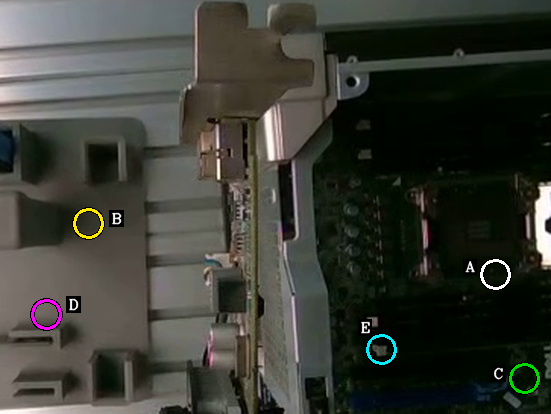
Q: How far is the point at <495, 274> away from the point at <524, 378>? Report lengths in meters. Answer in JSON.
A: {"result_m": 0.081}
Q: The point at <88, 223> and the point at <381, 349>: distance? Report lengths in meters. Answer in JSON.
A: {"result_m": 0.226}
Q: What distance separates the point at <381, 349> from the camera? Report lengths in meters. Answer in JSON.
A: {"result_m": 0.423}
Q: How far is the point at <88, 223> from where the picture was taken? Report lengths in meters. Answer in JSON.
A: {"result_m": 0.421}
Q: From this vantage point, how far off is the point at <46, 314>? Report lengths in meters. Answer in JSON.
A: {"result_m": 0.413}
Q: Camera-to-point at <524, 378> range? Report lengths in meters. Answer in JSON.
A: {"result_m": 0.455}
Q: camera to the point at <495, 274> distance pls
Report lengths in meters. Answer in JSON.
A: {"result_m": 0.451}
